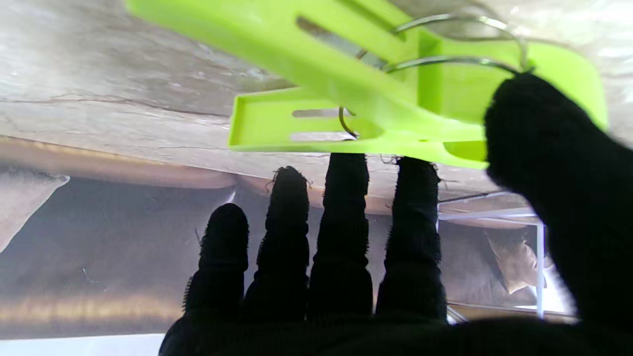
distance from camera to pixel (x=55, y=50)?

11.9 cm from the camera.

Depth of pixel (x=70, y=44) from the viewer?

I'd estimate 11.3 cm.

Camera-wise, pixel (x=125, y=165) or pixel (x=607, y=44), which is closer?

Pixel (x=607, y=44) sits closer.

What's the distance from my viewpoint to pixel (x=465, y=96)?

It's about 7.1 cm away.

